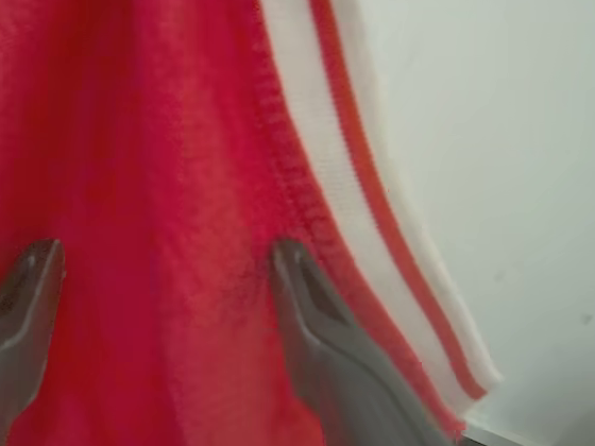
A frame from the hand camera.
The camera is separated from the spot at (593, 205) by 21.1 in.
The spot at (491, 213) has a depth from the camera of 22.3 in.
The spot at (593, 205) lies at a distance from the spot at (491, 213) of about 3.3 in.
